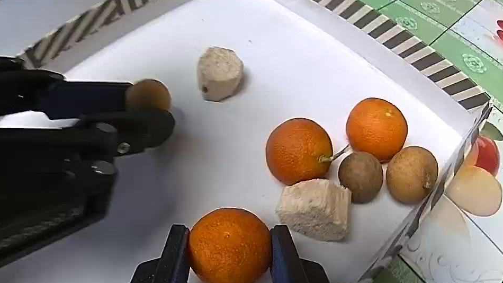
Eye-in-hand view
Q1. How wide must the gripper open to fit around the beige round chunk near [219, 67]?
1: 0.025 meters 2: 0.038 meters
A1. 1

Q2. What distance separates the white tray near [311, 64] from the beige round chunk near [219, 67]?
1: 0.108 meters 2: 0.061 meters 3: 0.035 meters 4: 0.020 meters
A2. 2

